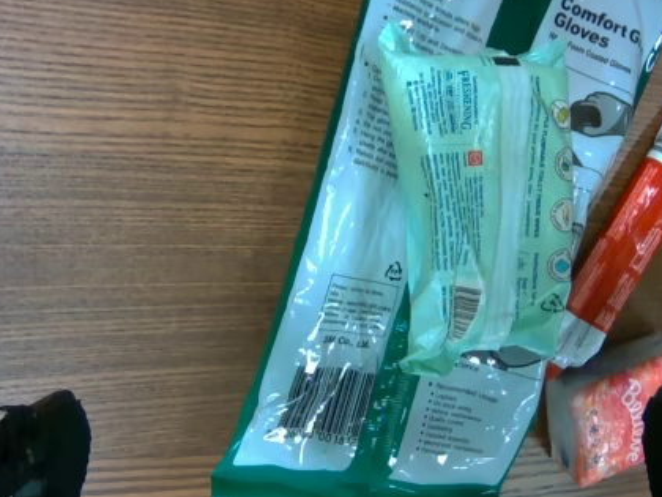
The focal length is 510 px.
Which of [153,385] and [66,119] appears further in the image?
[153,385]

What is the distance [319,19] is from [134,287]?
12.5cm

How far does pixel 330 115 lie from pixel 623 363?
18.1 cm

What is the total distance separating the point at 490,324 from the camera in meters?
0.190

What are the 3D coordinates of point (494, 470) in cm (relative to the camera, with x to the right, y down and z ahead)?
(7.7, 10.5, 23.7)

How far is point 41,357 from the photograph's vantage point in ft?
0.654

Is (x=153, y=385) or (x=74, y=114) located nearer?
(x=74, y=114)

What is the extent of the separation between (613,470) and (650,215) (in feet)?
0.406

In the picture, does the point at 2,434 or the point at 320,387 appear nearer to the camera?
the point at 2,434

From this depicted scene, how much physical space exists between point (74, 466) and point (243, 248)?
0.119 meters

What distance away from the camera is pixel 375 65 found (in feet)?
0.613

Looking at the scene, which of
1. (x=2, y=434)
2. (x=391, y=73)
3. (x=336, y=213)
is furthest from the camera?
(x=336, y=213)

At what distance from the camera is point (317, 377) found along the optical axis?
8.07 inches

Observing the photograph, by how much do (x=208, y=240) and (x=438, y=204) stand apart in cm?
9.0

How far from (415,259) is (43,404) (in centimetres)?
12.4

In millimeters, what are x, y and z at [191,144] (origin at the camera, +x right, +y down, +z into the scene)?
(-52, -39, 197)

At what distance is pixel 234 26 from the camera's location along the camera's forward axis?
0.193 metres

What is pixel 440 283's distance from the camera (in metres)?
0.179

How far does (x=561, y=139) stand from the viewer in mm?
182

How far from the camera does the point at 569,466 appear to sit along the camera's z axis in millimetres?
239

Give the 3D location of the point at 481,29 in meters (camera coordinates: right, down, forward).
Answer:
(0.060, -0.087, 0.196)

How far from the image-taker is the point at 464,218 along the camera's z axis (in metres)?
0.177

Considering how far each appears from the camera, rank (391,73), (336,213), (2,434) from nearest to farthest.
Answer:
(2,434) → (391,73) → (336,213)
